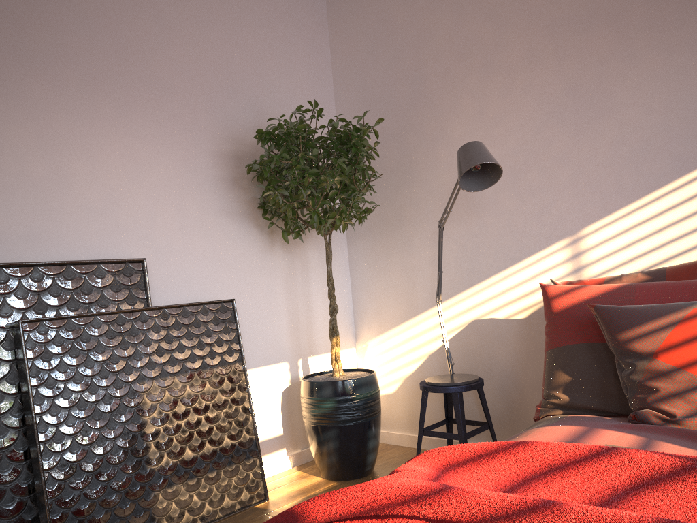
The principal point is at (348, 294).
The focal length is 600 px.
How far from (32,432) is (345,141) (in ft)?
7.08

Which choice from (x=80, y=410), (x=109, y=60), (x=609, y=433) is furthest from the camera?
(x=109, y=60)

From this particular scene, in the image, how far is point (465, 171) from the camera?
2.54 meters

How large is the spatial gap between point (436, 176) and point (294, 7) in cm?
140

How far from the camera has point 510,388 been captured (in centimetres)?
324

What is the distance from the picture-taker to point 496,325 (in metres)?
3.27

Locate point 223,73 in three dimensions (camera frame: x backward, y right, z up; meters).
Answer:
(-3.30, -0.68, 1.21)

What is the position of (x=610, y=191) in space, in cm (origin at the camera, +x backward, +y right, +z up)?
(-282, 123, 48)

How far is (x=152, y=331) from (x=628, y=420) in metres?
1.97

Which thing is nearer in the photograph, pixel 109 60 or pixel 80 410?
pixel 80 410

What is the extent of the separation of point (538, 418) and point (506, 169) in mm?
1446

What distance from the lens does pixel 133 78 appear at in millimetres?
2908

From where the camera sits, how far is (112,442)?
251 centimetres

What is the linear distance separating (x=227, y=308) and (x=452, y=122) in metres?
1.61

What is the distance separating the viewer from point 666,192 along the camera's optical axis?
2.66 meters

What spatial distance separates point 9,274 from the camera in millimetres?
2383

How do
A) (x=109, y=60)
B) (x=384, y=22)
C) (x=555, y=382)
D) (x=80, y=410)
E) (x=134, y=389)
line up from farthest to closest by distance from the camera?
(x=384, y=22) > (x=109, y=60) > (x=134, y=389) > (x=80, y=410) > (x=555, y=382)

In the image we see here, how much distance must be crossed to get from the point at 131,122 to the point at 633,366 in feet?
7.94

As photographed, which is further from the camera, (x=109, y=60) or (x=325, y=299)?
(x=325, y=299)

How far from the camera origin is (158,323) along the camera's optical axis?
108 inches

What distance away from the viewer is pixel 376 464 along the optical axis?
3.43 meters

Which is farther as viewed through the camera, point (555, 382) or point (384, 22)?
point (384, 22)

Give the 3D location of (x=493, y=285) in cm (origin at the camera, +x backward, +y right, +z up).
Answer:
(-327, 78, 5)
